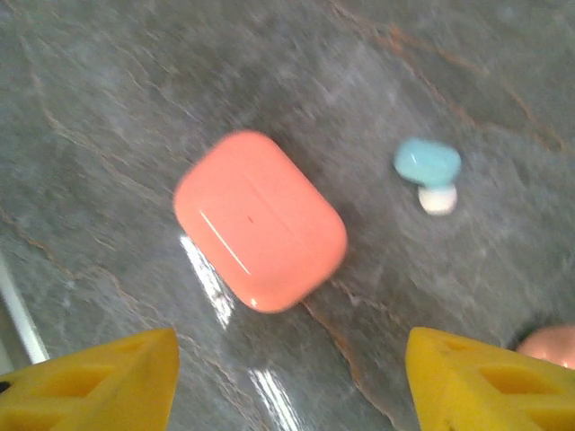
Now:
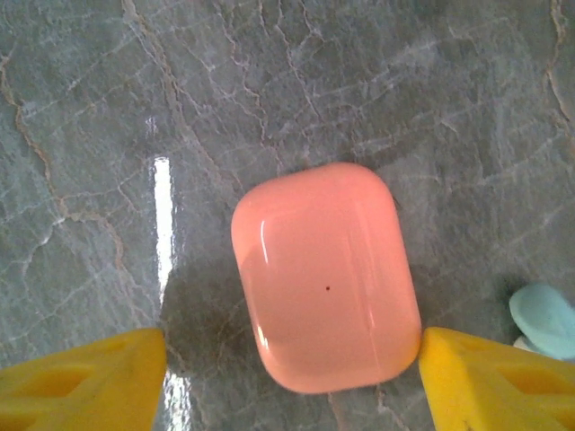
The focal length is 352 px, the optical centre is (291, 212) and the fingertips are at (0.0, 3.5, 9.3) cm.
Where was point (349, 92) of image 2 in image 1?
[212, 93]
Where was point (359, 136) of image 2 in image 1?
[234, 118]
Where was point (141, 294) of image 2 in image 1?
[144, 306]
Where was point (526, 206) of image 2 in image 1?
[371, 95]
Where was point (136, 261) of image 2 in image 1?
[130, 284]
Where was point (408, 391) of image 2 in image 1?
[366, 276]
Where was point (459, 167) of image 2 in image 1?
[309, 97]
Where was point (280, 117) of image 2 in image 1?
[176, 135]
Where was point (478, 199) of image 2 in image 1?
[335, 110]
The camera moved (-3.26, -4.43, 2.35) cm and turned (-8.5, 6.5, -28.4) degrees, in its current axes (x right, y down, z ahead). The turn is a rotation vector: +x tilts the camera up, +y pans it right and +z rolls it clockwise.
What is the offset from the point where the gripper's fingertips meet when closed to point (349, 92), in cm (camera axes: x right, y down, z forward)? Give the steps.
Match in image 1: (212, 93)
Lens distortion: small
With the camera's turn undone = (212, 93) rotated by (8.5, -6.5, 28.4) degrees = (250, -7)
Disparity in x = 250 - 349 = -99 px
Pixels from centre = 250 - 291 = -41 px
Depth = (focal length × move right - pixels from centre × move ahead) / disparity = (352 × (-3.26) - (-41) × 2.35) / (-99) = (-1147.52 - (-96.35)) / (-99) = -1051.17 / (-99) = 10.6 cm
Right of the camera = (x - centre x) × depth / focal length = (349 - 291) × 10.6 / 352 = 1.7 cm
Down from the camera = (y - centre y) × depth / focal length = (92 - 212) × 10.6 / 352 = -3.6 cm
Offset = (right, down, depth) - fingertips = (1.7, -3.6, 10.6) - (0.0, 3.5, 9.3) = (1.7, -7.1, 1.3) cm
If I closed now, would that point be between the fingertips? no
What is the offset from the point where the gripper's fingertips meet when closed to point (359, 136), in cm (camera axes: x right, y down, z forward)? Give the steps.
Match in image 1: (234, 118)
Lens distortion: small
With the camera's turn undone = (234, 118) rotated by (8.5, -6.5, 28.4) degrees = (259, 32)
Disparity in y = 32 - 136 = -104 px
Pixels from centre = 32 - 212 = -180 px
Depth = (focal length × move down - pixels from centre × move ahead) / disparity = (352 × (-4.43) - (-180) × 2.35) / (-104) = (-1559.36 - (-423)) / (-104) = -1136.36 / (-104) = 10.9 cm
Right of the camera = (x - centre x) × depth / focal length = (359 - 291) × 10.9 / 352 = 2.1 cm
Down from the camera = (y - centre y) × depth / focal length = (136 - 212) × 10.9 / 352 = -2.4 cm
Offset = (right, down, depth) - fingertips = (2.1, -2.4, 10.9) - (0.0, 3.5, 9.3) = (2.1, -5.9, 1.6) cm
If I closed now, would that point be between the fingertips? no
